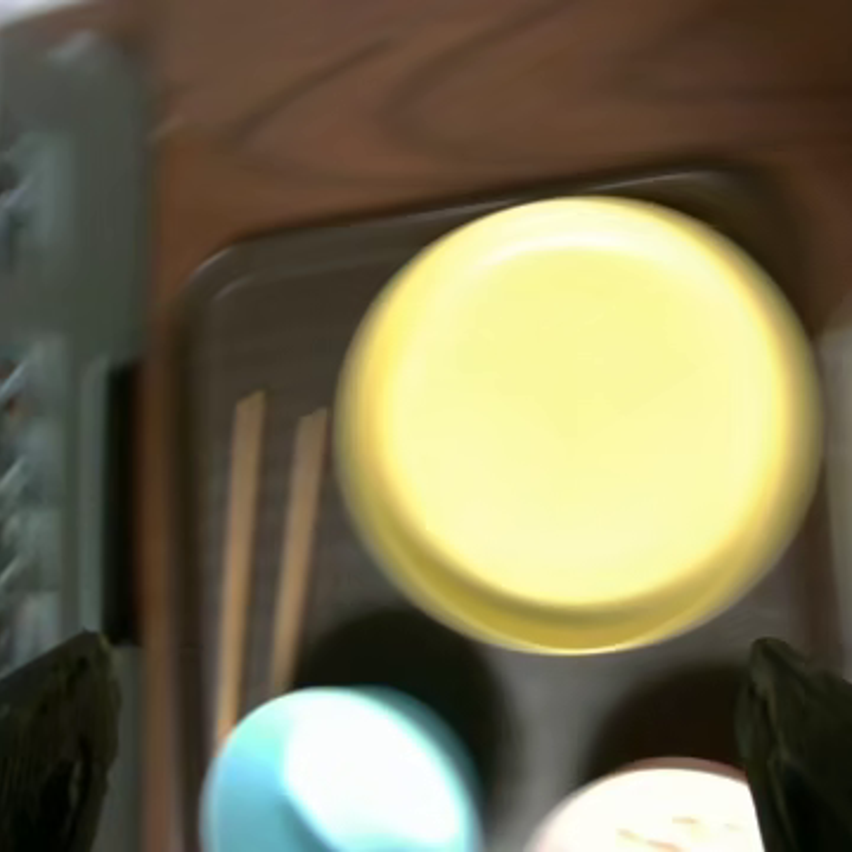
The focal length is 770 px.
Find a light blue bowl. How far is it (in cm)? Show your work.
Location: (339, 777)
Edge pixels: (211, 770), (469, 770)
Apparent size = 469 - 211 = 258 px
Physical size ≈ 11.1 cm
Depth = focal length × physical size / apparent size = 770 × 11.1 / 258 = 33.1 cm
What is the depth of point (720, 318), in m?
0.30
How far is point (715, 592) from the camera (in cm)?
29.1
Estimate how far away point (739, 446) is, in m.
0.30
